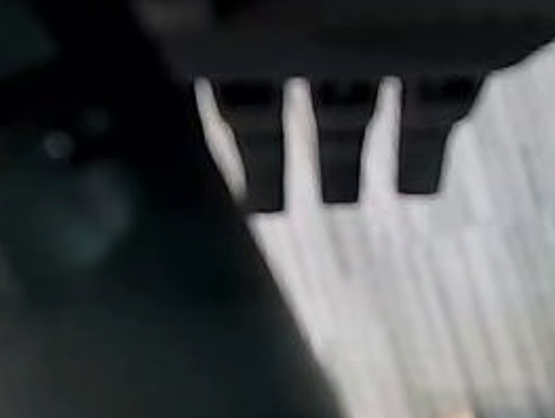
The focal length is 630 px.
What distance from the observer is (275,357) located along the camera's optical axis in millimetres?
84

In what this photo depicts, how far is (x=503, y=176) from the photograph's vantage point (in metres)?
0.840

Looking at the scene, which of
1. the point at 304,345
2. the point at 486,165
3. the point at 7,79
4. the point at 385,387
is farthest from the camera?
the point at 385,387

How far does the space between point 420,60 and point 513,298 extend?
854 mm

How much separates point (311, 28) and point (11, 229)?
0.127ft

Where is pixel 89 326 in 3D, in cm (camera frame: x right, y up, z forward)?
(-2.0, -1.3, 7.0)

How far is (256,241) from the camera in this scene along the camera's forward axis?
0.083 metres

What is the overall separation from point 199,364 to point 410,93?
66 mm

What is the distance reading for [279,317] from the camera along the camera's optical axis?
0.085 m

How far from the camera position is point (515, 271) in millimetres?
854

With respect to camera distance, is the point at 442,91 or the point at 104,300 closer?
the point at 104,300

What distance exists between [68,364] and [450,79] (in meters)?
0.076

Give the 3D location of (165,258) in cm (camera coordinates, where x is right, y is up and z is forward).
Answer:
(-1.2, -0.6, 7.2)

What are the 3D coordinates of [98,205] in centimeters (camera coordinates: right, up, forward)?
(-1.8, 0.0, 6.7)

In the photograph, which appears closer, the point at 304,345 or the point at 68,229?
the point at 68,229

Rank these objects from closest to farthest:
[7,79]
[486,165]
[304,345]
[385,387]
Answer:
[7,79], [304,345], [486,165], [385,387]

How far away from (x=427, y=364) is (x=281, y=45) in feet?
3.396

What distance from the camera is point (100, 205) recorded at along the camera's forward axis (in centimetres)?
6.7

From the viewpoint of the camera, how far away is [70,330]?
0.226 feet

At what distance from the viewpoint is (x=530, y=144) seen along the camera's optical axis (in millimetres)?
793

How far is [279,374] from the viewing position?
0.277ft

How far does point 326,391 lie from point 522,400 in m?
0.905
